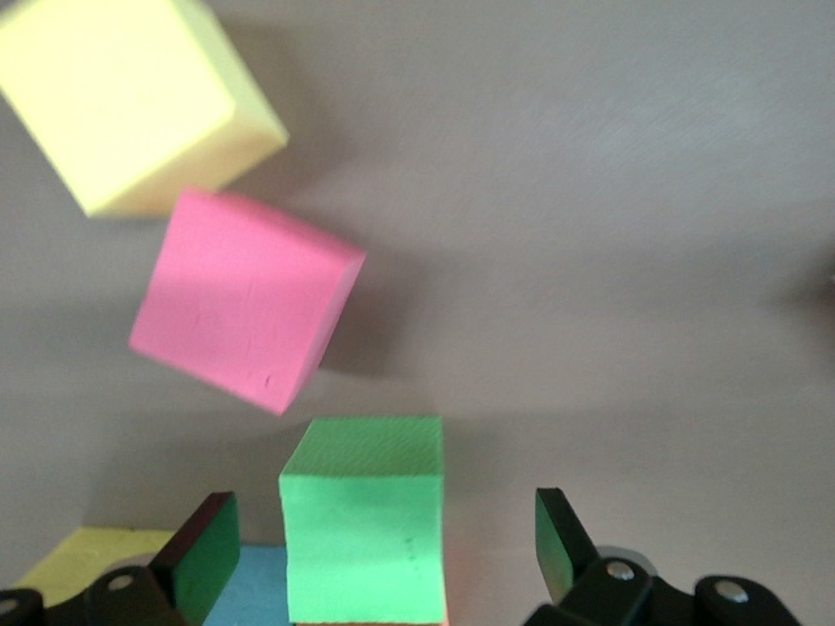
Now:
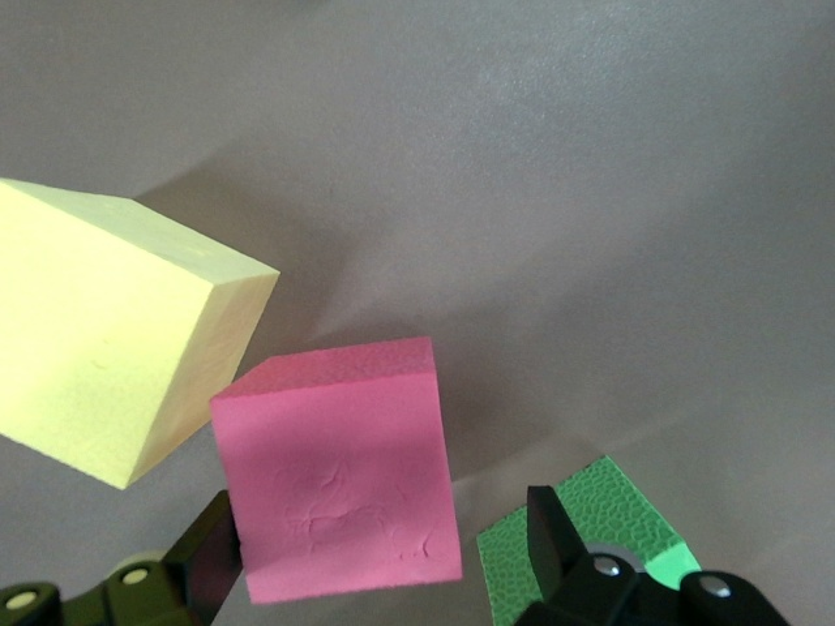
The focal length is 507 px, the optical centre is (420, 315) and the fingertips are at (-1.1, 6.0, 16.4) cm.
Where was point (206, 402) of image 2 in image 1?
[180, 192]
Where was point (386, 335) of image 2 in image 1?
[336, 231]
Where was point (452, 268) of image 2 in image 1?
[413, 217]
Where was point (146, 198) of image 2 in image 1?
[225, 21]
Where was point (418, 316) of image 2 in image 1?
[368, 234]
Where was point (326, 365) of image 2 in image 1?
[280, 221]
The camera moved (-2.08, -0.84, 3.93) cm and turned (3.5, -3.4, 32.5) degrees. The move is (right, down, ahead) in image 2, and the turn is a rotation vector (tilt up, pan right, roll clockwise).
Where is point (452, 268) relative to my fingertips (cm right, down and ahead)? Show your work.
In image 1: (413, 217)
Lens distortion: small
Without the rotation = (413, 217) rotated by (-3.5, 3.4, -32.5) degrees = (399, 258)
Disparity in x = 399 - 452 = -53 px
Pixels from centre = 399 - 420 = -21 px
Depth = (focal length × move right - pixels from centre × move ahead) / disparity = (507 × (-2.08) - (-21) × 3.93) / (-53) = (-1054.56 - (-82.53)) / (-53) = -972.03 / (-53) = 18.3 cm
Right of the camera = (x - centre x) × depth / focal length = (452 - 420) × 18.3 / 507 = 1.2 cm
Down from the camera = (y - centre y) × depth / focal length = (268 - 315) × 18.3 / 507 = -1.7 cm
Offset = (right, down, depth) - fingertips = (1.2, -1.7, 18.3) - (-1.1, 6.0, 16.4) = (2.3, -7.7, 1.9) cm
Is that point where the fingertips would close? no
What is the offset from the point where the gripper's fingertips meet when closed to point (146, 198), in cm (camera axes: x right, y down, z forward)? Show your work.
In image 1: (225, 21)
Lens distortion: small
Without the rotation = (225, 21) rotated by (-3.5, 3.4, -32.5) degrees = (150, 200)
Disparity in x = 150 - 146 = 4 px, too small to triangulate
Estimated depth ≈ 18.1 cm
Right of the camera = (x - centre x) × depth / focal length = (146 - 420) × 18.1 / 507 = -9.8 cm
Down from the camera = (y - centre y) × depth / focal length = (198 - 315) × 18.1 / 507 = -4.2 cm
Offset = (right, down, depth) - fingertips = (-9.8, -4.2, 18.1) - (-1.1, 6.0, 16.4) = (-8.7, -10.2, 1.7) cm
Is that point where the fingertips would close? no
